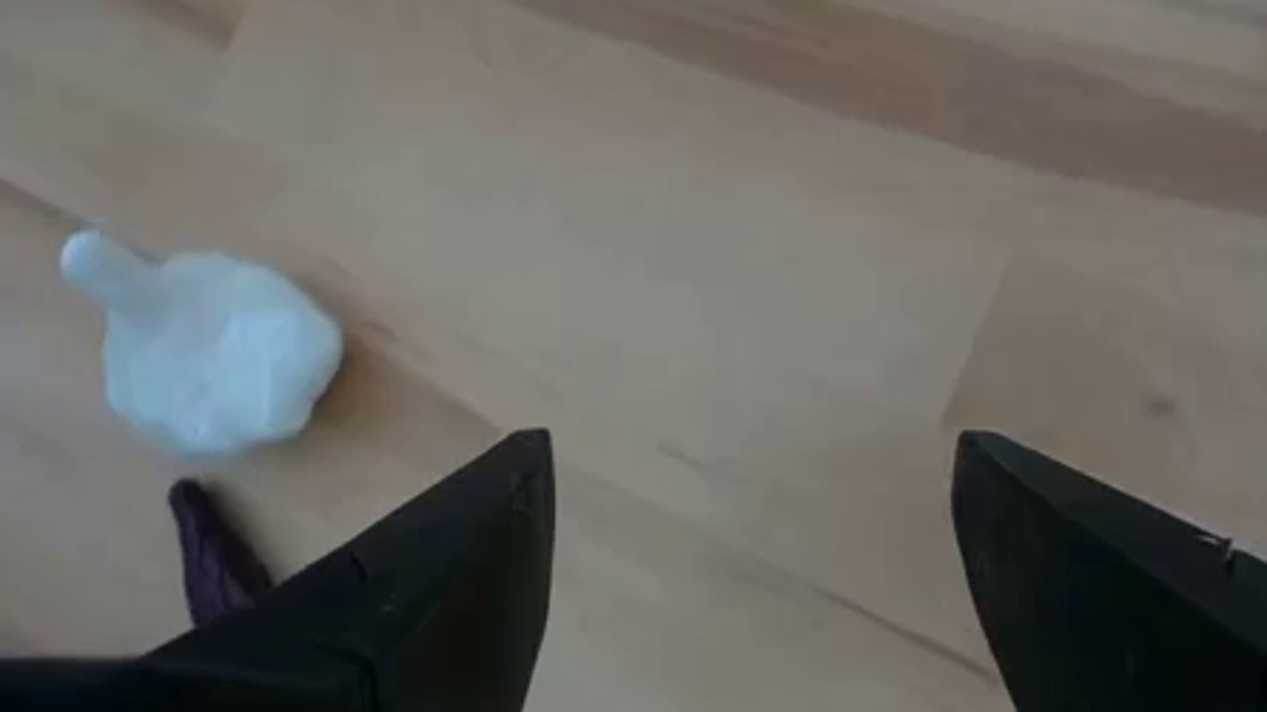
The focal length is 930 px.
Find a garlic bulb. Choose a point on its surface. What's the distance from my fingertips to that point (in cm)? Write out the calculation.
Where the fingertips would meet: pixel (767, 467), depth ~ 10.9 cm
Garlic bulb: pixel (203, 346), depth ~ 23.3 cm
Ahead = object depth - fingertip depth = 23.3 - 10.9 = 12.4 cm
Right of the fingertips ~ -13.0 cm
Down from the fingertips ~ -0.9 cm
Distance = sqrt(ahead**2 + right**2 + down**2) = sqrt(12.4**2 + (-13.0)**2 + (-0.9)**2) = 18.0 cm
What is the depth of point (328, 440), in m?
0.266
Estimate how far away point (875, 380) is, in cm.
22.8
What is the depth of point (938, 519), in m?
0.220
